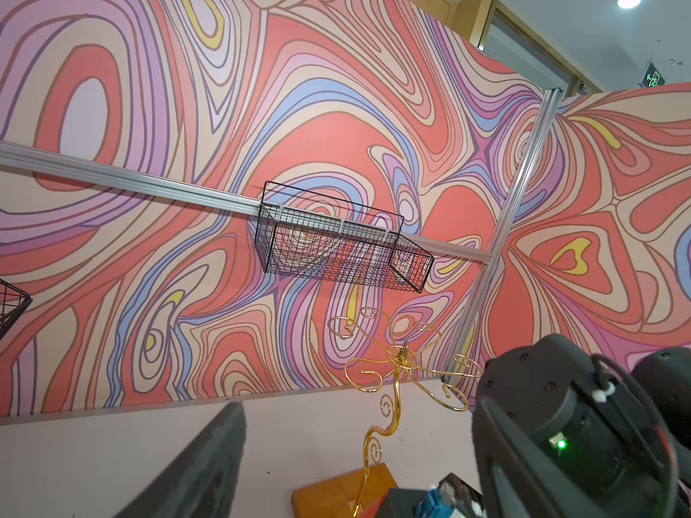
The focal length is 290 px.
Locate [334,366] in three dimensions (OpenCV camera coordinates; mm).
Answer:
(-33, 302, 877)

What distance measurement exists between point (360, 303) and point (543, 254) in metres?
0.557

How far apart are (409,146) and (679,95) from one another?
23.24 inches

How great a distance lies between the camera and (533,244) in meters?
0.875

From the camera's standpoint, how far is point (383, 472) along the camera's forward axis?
24.68 inches

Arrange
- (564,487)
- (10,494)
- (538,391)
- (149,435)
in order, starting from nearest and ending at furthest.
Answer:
(564,487) < (538,391) < (10,494) < (149,435)

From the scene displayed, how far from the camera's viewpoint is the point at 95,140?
1.622 ft

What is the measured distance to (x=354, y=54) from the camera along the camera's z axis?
0.635 metres

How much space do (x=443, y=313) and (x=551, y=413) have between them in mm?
897

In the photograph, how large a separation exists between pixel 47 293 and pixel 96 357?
0.149 metres

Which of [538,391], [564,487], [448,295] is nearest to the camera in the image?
[564,487]

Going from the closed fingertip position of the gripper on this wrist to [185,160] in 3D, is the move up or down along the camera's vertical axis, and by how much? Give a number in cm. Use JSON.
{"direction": "up", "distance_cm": 22.7}

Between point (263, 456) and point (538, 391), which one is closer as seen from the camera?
point (538, 391)

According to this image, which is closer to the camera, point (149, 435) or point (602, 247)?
point (149, 435)

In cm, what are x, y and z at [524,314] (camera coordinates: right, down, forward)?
(54.9, 15.9, 87.6)

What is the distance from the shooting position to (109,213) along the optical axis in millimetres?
536

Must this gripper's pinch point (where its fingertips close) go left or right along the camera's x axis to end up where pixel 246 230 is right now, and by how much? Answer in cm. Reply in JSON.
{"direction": "left", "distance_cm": 22.3}

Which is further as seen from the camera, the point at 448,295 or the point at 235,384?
the point at 448,295

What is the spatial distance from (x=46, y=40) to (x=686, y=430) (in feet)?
2.662

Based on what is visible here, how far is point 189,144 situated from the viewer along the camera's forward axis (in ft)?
1.821

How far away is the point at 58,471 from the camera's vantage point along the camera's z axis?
49.3cm

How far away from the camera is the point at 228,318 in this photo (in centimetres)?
69.5

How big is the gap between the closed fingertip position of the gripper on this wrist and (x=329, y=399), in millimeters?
782

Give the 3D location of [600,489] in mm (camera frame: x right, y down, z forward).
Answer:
(140, 119, 157)

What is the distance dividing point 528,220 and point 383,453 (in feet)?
2.484

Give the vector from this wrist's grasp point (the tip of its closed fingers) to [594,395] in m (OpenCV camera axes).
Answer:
(0.130, 0.018, 0.055)

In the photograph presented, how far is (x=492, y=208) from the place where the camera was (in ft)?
3.084
